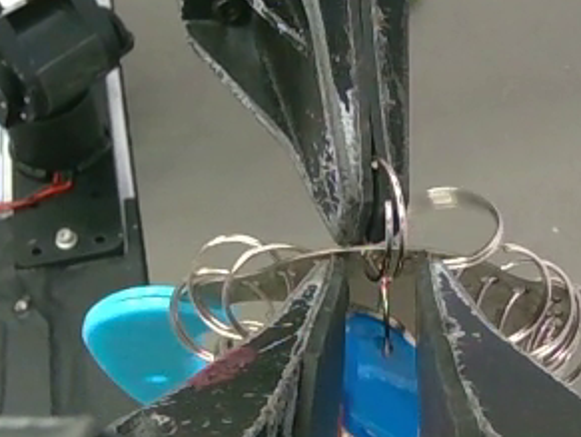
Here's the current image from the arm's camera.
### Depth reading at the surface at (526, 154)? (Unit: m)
0.595

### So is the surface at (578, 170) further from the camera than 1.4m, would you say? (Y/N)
N

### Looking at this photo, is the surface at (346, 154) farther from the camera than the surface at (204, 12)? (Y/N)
N

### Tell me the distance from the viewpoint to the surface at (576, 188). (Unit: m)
0.575

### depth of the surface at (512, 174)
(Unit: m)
0.584

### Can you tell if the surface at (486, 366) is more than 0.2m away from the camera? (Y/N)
N

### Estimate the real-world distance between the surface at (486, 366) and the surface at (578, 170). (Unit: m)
0.536

